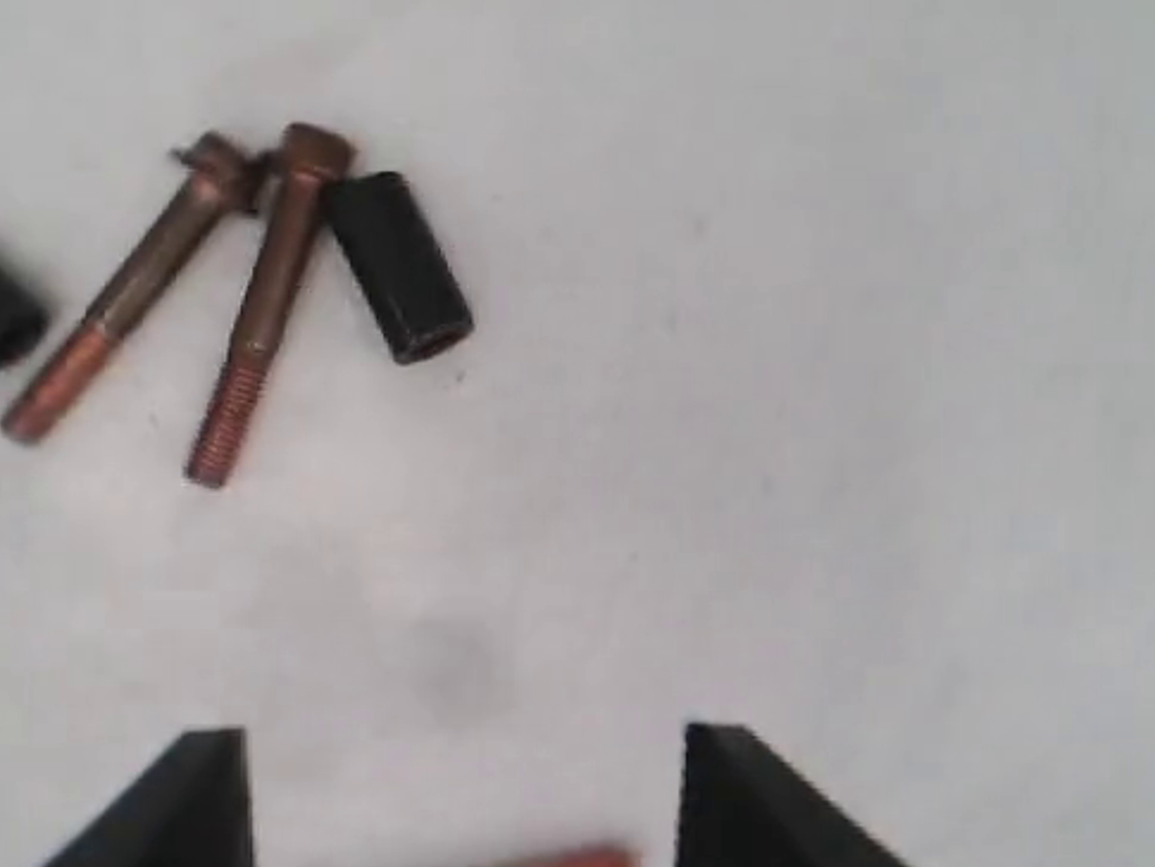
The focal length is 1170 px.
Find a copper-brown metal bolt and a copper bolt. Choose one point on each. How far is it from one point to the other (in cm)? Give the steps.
Copper-brown metal bolt: pixel (217, 189), depth ≈ 21.7 cm
Copper bolt: pixel (313, 158), depth ≈ 21.6 cm
Offset in the image plane ≈ 1.8 cm
Depth offset = 21.7 − 21.6 = 0.1 cm
Distance = √(offset in the image plane² + depth offset²) = √(1.8² + 0.1²) = 1.8 cm
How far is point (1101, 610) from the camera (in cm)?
22.0
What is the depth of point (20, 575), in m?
0.23
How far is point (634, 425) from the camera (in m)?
0.22
